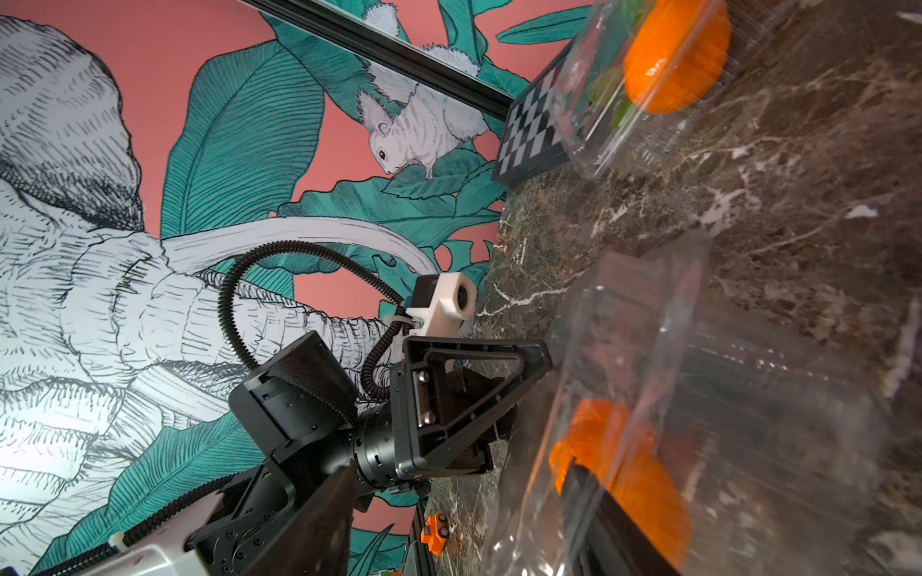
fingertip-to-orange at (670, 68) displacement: Right by 0.127 m, up by 0.115 m, forward by 0.169 m.
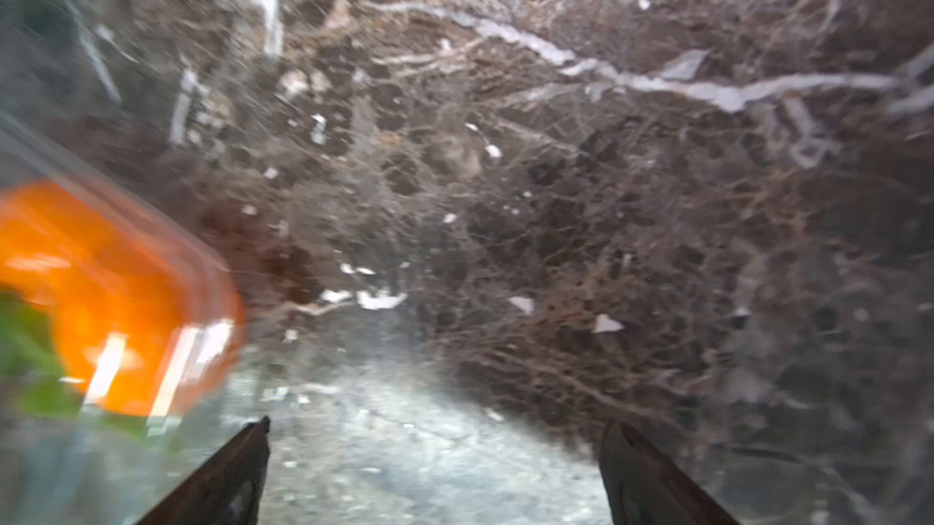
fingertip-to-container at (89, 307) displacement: Left by 0.126 m, up by 0.010 m, forward by 0.041 m.
